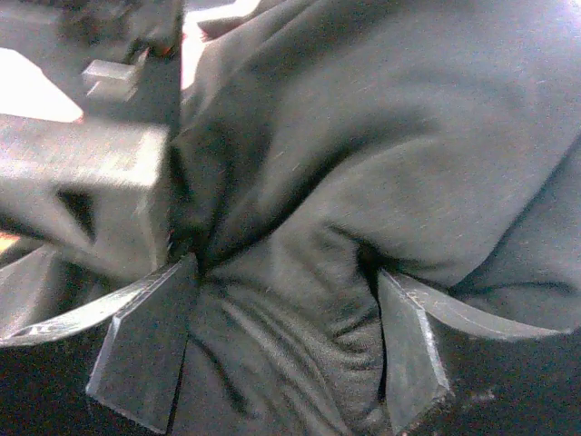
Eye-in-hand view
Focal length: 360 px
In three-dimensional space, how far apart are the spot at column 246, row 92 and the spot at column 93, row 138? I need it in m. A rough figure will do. approximately 0.06 m
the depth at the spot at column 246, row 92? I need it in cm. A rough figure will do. approximately 13 cm
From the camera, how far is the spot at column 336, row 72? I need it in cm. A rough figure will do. approximately 12 cm
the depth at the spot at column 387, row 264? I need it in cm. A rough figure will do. approximately 12 cm
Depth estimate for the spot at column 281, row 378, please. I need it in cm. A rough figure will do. approximately 11 cm
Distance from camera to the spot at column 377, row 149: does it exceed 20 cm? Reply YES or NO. NO
